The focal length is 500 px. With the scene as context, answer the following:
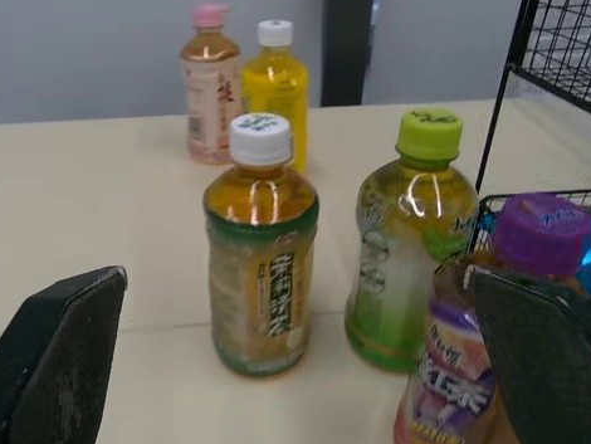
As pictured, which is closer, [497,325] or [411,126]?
[497,325]

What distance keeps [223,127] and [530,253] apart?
380mm

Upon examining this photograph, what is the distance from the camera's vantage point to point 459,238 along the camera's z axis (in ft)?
0.830

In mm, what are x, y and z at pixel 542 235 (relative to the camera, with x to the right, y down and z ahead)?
(82, 5, 171)

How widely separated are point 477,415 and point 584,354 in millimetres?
147

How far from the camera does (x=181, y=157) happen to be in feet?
1.770

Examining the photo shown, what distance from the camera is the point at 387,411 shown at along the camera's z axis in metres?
0.284

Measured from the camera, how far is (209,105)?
0.490 meters

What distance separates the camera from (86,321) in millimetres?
76

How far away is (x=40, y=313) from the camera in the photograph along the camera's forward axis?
70 millimetres

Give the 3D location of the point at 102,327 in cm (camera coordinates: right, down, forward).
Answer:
(-3.4, 1.8, 8.4)

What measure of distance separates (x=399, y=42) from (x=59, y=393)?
2.737 feet

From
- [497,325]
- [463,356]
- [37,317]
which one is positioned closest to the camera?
[37,317]

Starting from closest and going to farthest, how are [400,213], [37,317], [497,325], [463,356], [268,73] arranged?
[37,317], [497,325], [463,356], [400,213], [268,73]

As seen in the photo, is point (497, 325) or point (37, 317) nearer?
point (37, 317)

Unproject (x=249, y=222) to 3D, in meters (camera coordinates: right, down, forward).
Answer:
(-0.022, 0.000, 0.238)

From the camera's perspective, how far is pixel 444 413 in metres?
0.210

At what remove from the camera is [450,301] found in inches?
7.63

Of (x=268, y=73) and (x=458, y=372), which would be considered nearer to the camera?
(x=458, y=372)

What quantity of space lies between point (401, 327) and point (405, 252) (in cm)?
5.1

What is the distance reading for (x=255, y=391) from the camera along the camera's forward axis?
290 millimetres

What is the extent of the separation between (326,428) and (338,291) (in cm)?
11.4
